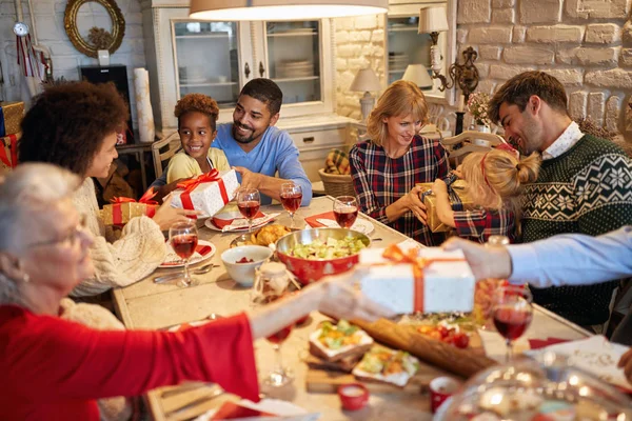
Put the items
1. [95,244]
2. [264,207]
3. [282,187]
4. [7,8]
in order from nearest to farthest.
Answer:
1. [95,244]
2. [282,187]
3. [264,207]
4. [7,8]

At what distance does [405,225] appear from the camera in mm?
2711

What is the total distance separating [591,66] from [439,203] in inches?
54.4

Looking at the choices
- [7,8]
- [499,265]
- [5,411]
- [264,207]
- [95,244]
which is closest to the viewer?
[5,411]

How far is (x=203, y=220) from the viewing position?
2395 mm

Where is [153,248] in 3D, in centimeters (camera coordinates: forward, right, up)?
(186, -53, -13)

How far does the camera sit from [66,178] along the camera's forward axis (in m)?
1.18

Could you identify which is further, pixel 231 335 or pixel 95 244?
pixel 95 244

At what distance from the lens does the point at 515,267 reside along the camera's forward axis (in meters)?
1.47

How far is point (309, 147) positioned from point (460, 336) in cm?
373

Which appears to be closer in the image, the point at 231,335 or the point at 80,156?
the point at 231,335

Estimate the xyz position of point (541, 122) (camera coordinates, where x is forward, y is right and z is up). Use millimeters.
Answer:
(2096, 829, 323)

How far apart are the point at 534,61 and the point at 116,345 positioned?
2991 mm

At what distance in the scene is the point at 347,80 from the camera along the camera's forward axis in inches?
203

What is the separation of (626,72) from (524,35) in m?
0.72

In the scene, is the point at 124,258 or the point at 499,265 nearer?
the point at 499,265

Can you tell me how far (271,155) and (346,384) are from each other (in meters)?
1.90

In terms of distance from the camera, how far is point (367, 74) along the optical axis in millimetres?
4512

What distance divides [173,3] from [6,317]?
3.66 m

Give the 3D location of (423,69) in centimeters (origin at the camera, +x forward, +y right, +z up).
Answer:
(452, 85, 111)

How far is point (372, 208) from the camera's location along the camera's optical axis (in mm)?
2727

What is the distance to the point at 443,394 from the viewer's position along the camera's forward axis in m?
1.08

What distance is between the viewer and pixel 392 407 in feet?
3.70
